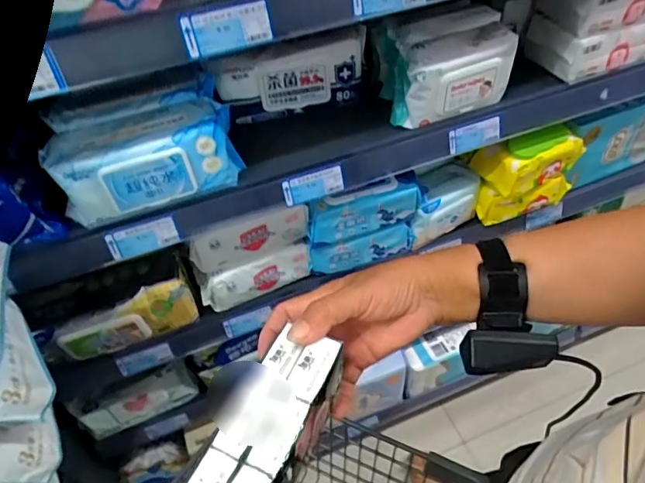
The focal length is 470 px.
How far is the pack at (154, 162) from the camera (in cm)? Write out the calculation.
Endpoints: (40, 164), (229, 111)
Actual size ≈ 23.4 cm
Apparent size = √((229 − 40)² + (164 − 111)²) = 196 px
Distance from the camera = focal length × actual size ÷ apparent size = 470 × 23.4 ÷ 196 = 56.1 cm
